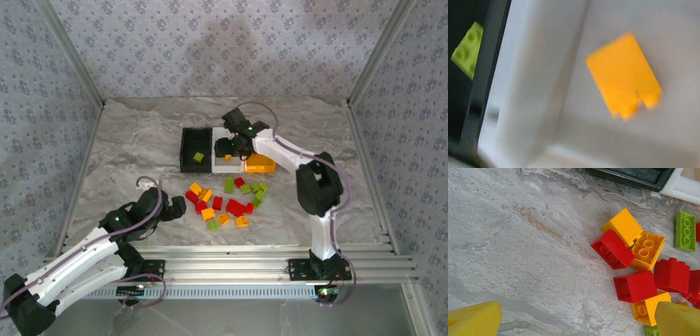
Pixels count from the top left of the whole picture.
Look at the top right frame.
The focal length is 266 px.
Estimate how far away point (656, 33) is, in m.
0.179
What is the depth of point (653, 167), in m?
0.179
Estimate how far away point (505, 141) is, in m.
0.126
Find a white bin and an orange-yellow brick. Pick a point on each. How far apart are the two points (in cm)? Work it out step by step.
White bin: pixel (546, 56), depth ≈ 14.3 cm
Orange-yellow brick: pixel (623, 76), depth ≈ 15.2 cm
Difference across the image ≈ 4.4 cm
Depth difference = 15.2 - 14.3 = 0.9 cm
Total distance = √(difference across the image² + depth difference²) = √(4.4² + 0.9²) = 4.5 cm
